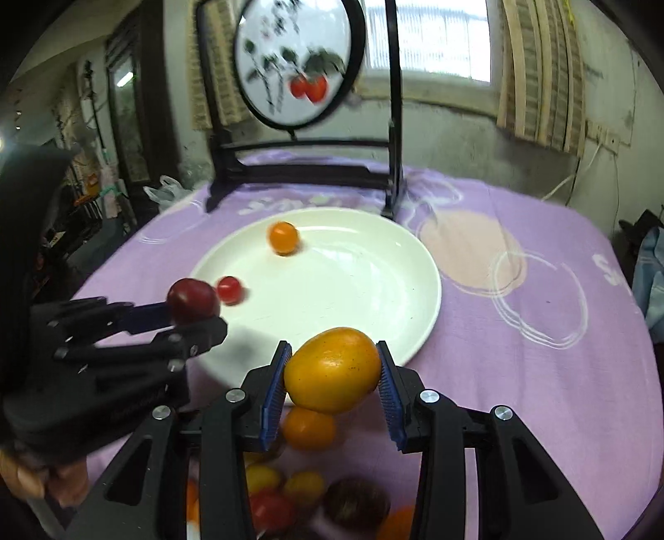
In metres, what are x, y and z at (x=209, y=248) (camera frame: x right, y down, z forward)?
(-0.181, -0.051, 0.341)

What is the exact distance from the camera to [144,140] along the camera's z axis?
3.198 feet

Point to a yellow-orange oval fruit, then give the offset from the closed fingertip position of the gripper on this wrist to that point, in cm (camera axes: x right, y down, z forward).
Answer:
(334,369), offset (-0.1, -0.5, -3.8)

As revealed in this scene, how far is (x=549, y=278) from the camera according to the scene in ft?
0.76

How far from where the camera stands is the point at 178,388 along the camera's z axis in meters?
0.08

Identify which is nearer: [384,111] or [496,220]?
[496,220]

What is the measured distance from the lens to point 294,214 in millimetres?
330

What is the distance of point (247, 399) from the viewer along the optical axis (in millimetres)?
73

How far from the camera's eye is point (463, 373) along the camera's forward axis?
0.18m

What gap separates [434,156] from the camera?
2.746 feet

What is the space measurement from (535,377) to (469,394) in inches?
2.80

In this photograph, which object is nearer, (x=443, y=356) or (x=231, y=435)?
(x=231, y=435)

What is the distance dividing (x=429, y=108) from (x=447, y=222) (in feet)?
2.27

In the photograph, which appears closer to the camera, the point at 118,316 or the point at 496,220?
the point at 118,316

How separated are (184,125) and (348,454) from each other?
65.46 inches

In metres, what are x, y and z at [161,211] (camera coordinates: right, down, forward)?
(-0.832, -0.350, 1.001)

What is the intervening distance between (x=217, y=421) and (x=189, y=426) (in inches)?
0.51

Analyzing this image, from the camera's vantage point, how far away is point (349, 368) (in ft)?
0.30
